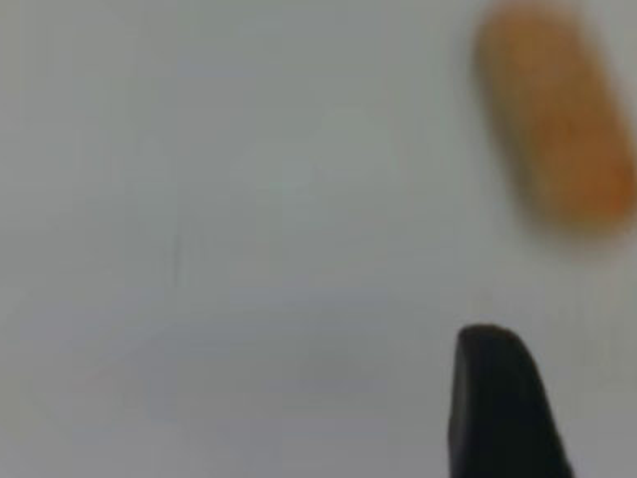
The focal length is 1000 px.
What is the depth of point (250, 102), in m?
0.58
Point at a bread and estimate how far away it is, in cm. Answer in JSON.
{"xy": [554, 102], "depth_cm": 52.0}
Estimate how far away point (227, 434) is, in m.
0.47
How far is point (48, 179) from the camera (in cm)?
55.7
